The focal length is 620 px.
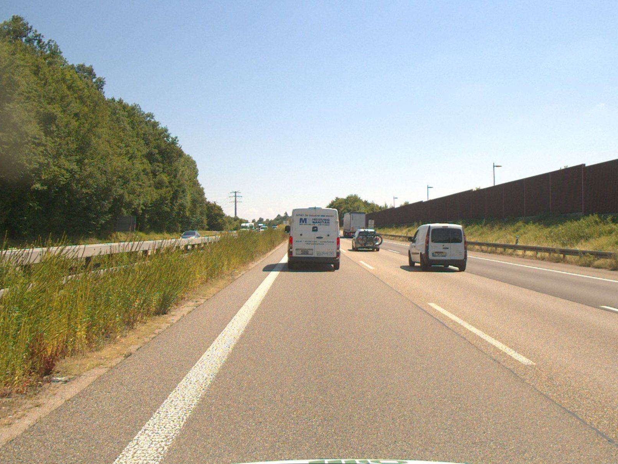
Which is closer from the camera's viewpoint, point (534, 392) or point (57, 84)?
point (534, 392)

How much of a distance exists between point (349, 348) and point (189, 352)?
2.04 metres

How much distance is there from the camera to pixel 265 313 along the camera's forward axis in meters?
11.5

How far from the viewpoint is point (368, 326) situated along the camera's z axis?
9898mm

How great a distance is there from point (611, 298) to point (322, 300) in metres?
6.90

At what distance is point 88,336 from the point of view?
7979 millimetres

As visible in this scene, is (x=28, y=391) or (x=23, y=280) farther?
(x=23, y=280)

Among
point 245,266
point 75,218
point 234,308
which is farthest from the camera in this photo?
point 75,218

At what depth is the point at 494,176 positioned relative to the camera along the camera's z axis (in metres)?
69.5

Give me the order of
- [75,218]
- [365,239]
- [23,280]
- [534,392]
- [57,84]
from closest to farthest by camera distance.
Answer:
[534,392] < [23,280] < [365,239] < [57,84] < [75,218]

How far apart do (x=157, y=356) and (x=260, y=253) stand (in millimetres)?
29578

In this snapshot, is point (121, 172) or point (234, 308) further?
point (121, 172)

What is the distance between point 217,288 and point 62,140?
4548cm

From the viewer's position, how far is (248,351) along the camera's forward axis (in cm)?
785

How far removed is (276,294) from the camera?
1474 cm

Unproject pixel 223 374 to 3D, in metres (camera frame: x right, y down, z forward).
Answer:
(-0.91, 1.43, 6.64)

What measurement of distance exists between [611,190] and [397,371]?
41.1 m

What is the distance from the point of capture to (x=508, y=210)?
6314cm

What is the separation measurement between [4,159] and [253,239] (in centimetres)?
2282

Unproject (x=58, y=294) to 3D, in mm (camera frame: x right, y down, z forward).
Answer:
(-2962, 705, 7448)

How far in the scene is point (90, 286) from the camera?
842cm

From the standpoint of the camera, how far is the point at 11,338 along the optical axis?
616cm

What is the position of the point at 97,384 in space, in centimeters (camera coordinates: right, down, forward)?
(-206, 142, 614)
